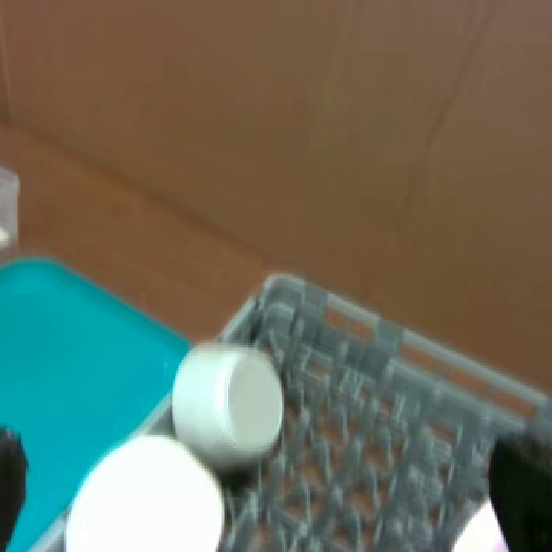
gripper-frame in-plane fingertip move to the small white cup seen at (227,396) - 26 millimetres left and 195 millimetres down.
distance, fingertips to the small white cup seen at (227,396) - 330 millimetres.
